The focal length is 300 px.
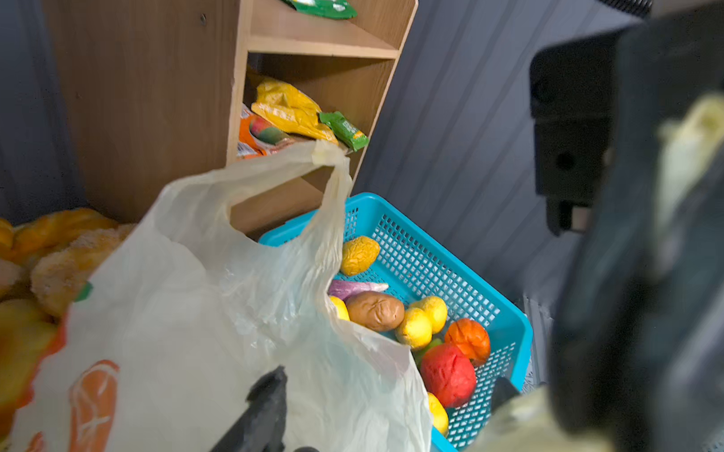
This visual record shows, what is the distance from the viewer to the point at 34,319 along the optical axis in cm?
30.5

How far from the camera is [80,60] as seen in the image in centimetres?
34.5

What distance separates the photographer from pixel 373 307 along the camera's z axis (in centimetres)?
43.6

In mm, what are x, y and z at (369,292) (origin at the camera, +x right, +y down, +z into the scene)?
(13, 95, 461)

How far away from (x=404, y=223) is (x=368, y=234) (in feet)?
0.260

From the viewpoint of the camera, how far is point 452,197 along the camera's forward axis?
2.089 ft

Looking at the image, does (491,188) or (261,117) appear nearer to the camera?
(261,117)

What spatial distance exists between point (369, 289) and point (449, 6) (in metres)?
0.464

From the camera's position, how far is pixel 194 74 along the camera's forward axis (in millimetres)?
269

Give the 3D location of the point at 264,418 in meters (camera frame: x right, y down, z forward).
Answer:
(-0.025, 0.047, 0.081)

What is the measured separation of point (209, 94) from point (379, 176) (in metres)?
0.453

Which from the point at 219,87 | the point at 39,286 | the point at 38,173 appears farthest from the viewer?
the point at 38,173

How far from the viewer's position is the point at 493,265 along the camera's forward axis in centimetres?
66.8

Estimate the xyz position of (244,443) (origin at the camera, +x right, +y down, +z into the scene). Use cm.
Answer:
(-2.6, 4.7, 7.1)

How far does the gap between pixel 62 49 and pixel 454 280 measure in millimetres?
569

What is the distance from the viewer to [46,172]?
0.419 meters

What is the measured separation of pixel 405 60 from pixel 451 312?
440 mm

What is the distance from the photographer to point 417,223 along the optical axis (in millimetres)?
700

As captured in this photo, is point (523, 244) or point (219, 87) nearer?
point (219, 87)

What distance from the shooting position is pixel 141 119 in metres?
0.333

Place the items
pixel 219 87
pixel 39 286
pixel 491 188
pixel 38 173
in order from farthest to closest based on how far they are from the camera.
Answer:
pixel 491 188
pixel 38 173
pixel 39 286
pixel 219 87

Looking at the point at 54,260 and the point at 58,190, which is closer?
the point at 54,260

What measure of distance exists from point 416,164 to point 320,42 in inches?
14.40
